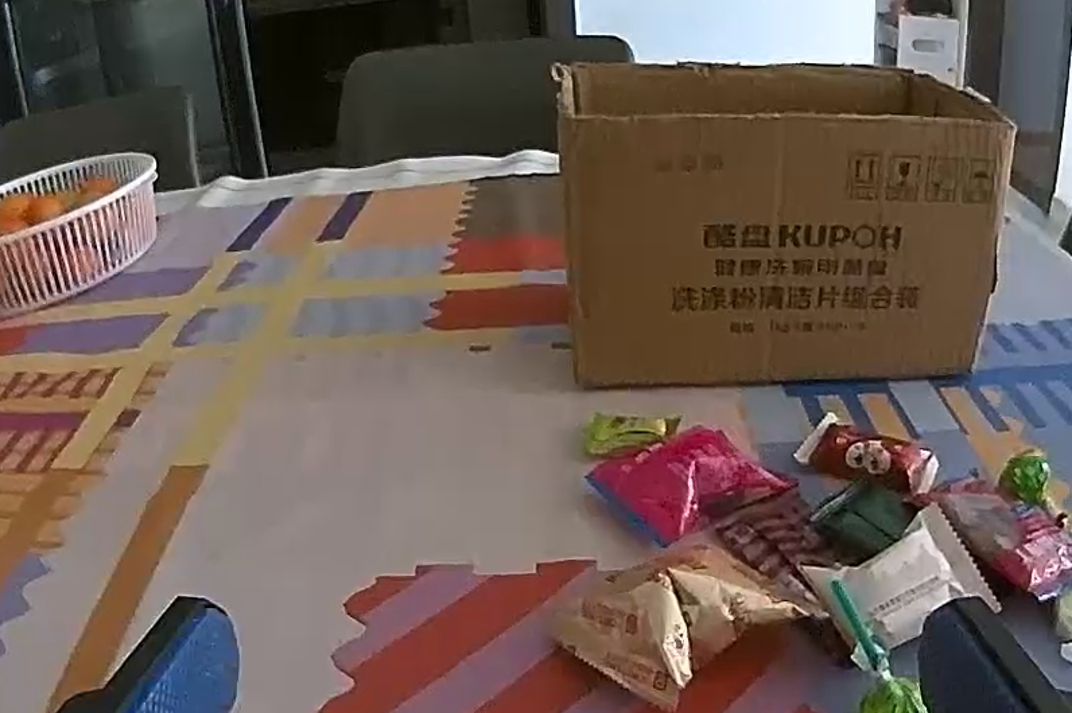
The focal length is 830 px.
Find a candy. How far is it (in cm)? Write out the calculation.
Location: (672, 489)
Opposite edges: (671, 438), (708, 519)
Size in pixels = √((708 - 671)² + (519 - 438)²) = 89 px
Physical size ≈ 3.8 cm
Distance = focal length × physical size / size in pixels = 830 × 3.8 / 89 = 35.4 cm
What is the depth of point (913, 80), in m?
0.474
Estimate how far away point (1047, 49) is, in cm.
289.4
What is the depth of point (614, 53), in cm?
93.3
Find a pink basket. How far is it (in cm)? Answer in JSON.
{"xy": [45, 264], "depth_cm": 58.1}
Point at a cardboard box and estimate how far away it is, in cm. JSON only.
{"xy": [756, 222], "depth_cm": 38.6}
